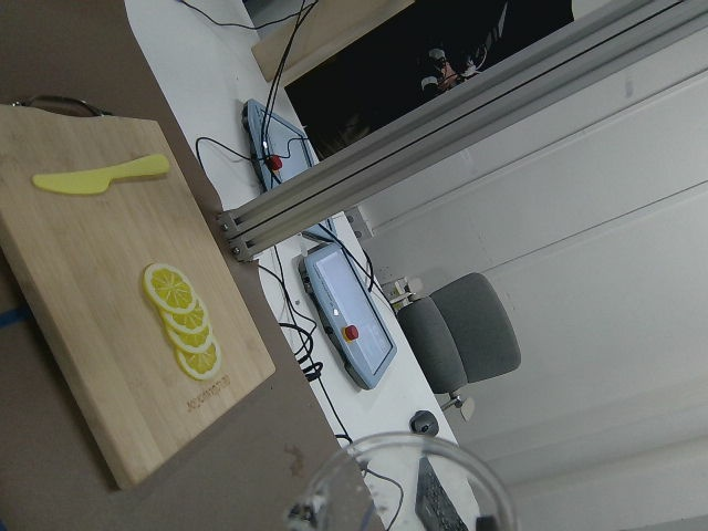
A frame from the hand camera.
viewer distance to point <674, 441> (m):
2.12
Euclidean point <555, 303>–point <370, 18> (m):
1.74
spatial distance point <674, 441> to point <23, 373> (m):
2.44
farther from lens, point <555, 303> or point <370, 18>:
point <555, 303>
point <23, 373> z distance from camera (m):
0.37
